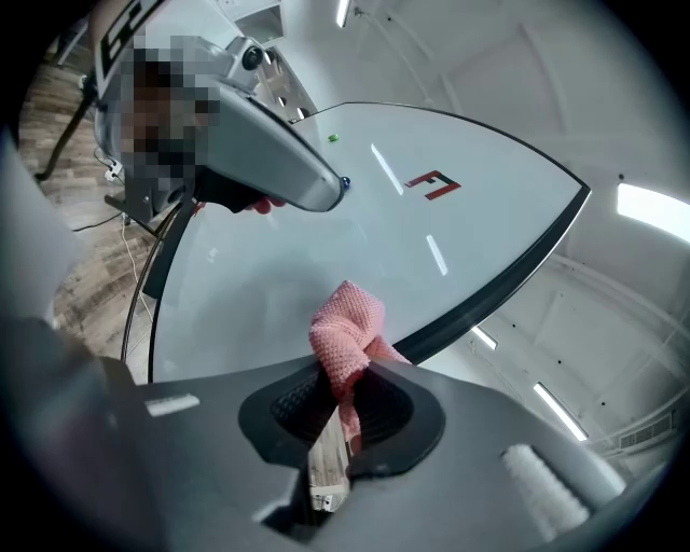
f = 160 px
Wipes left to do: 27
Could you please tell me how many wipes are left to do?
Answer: There are 27 wipes left to do.
Pick the farther one: pixel <483, 358> or pixel <221, 187>.
Answer: Pixel <483, 358>.
Which of pixel <220, 267> and the whiteboard at <302, 249> is at the greater distance from the camera?
Answer: Pixel <220, 267>.
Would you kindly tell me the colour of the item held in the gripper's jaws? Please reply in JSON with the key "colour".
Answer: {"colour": "pink"}
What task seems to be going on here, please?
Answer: Wiping a whiteboard
Checking: how far is pixel <221, 187> from the whiteboard at <302, 249>? A rough figure will do.
Answer: 0.10 m.
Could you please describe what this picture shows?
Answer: A fisheye view from a gripper shows it holding a pink cloth in front of a large whiteboard with a small red and black mark on it, while another grey device is seen at the upper left.
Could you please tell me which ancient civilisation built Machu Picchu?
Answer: Machu Picchu was built by the Inca civilisation.
